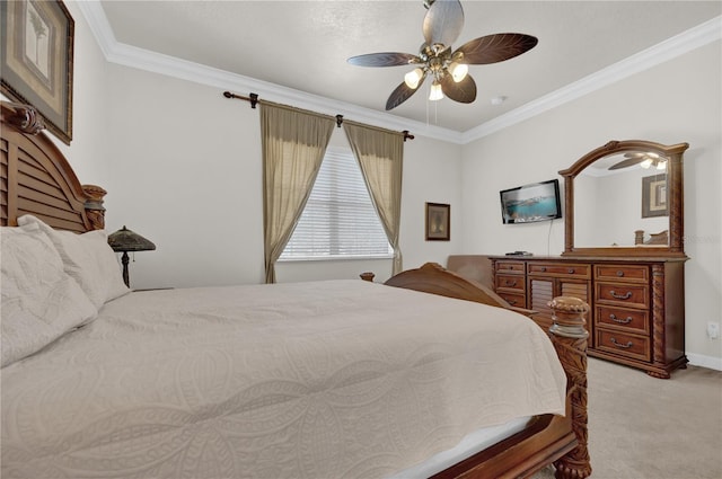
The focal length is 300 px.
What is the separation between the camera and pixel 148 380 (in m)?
0.64

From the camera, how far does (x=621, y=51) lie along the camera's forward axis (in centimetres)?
280

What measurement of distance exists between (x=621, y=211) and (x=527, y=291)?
46.4 inches

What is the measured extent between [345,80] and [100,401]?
3.36 meters

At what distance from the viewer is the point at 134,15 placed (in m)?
2.35

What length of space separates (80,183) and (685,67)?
5.00 metres

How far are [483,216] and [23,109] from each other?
459 centimetres

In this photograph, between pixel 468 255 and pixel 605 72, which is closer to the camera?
pixel 605 72

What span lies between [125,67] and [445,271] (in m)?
3.37

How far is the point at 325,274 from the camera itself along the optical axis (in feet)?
12.1

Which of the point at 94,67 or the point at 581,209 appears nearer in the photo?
the point at 94,67

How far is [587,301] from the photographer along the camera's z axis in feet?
9.28

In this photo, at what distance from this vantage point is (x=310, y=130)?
3561 millimetres

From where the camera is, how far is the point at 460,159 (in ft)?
16.0

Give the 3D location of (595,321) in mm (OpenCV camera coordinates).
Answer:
(2158, 759, 2762)

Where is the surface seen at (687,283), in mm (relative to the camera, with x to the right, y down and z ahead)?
(2847, 384, 2611)

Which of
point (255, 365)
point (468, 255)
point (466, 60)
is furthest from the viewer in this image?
point (468, 255)

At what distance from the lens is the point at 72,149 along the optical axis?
204 cm

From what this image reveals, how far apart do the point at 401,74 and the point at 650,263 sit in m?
2.79

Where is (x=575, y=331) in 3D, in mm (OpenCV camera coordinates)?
(863, 372, 1203)

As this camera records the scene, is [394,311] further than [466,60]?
No

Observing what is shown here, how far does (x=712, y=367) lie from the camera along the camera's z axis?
2.46m

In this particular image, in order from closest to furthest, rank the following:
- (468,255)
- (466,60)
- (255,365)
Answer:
(255,365) < (466,60) < (468,255)
